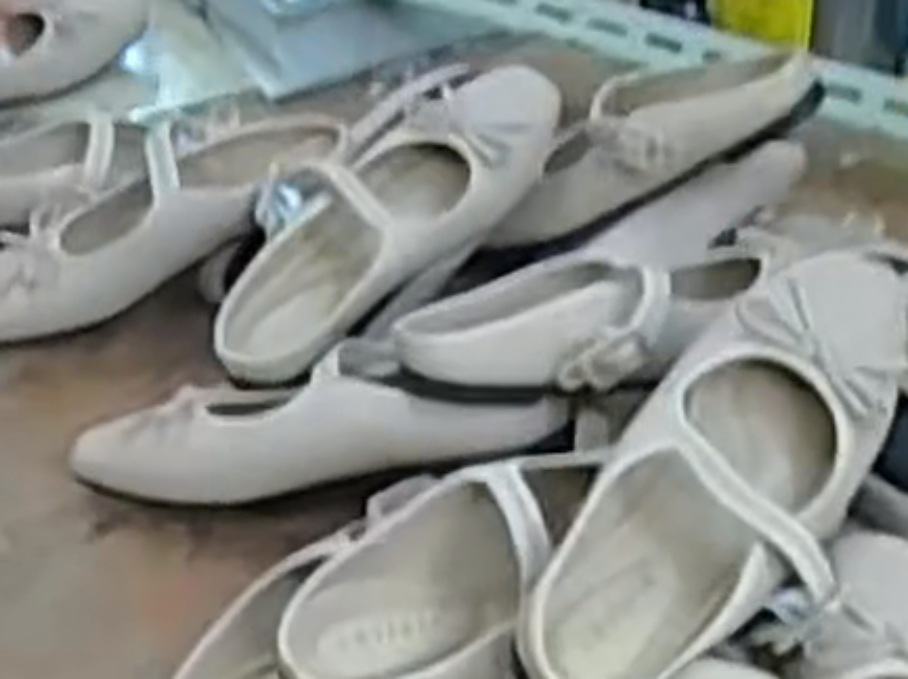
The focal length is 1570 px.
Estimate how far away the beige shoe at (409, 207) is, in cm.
83.6
